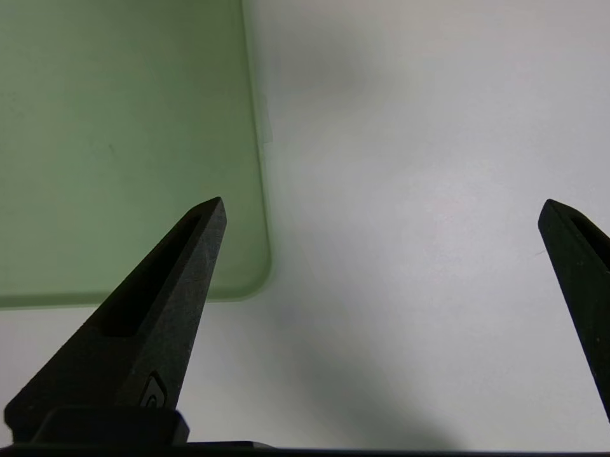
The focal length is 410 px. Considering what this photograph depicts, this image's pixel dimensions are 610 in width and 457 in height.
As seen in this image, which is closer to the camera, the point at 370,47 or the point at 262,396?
the point at 370,47

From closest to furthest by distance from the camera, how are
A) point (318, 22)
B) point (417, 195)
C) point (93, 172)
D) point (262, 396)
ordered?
point (318, 22)
point (417, 195)
point (93, 172)
point (262, 396)

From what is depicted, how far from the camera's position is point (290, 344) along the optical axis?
1.082 ft

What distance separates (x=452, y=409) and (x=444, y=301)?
0.099 metres

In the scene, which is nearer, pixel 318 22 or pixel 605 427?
pixel 318 22

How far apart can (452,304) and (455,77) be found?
16.4 centimetres

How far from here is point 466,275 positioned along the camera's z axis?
297mm

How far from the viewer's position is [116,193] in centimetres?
31.1

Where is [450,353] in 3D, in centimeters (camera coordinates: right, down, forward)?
(11.5, 9.9, 31.6)

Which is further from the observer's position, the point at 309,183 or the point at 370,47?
the point at 309,183

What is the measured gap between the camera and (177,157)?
0.298 m

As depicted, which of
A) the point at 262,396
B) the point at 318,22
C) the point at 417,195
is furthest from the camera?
the point at 262,396

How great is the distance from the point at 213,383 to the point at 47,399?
0.301 metres

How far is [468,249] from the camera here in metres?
0.292

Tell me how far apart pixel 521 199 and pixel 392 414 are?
0.203m

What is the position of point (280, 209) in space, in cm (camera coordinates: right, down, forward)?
(-1.7, -1.3, 30.1)

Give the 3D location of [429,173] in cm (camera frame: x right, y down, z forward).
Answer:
(8.7, -3.8, 28.1)

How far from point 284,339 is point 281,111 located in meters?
0.174

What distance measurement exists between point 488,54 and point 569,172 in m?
0.099

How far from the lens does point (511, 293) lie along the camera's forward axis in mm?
296

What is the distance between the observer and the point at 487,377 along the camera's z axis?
1.042ft

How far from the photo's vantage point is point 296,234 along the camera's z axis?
0.305 metres

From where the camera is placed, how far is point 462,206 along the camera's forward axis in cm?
28.4
